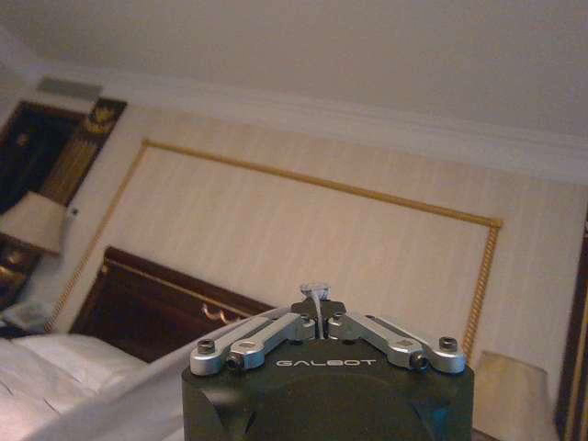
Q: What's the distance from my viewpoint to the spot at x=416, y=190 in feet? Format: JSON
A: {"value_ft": 6.7}
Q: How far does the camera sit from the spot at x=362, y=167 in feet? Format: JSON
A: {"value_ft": 7.1}
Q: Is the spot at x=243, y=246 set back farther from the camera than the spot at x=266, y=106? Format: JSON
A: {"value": false}
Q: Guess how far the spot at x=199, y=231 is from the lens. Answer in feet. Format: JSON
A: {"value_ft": 7.5}
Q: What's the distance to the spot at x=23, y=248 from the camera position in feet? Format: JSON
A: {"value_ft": 7.5}
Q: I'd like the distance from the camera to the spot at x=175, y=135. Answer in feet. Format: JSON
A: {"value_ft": 8.6}
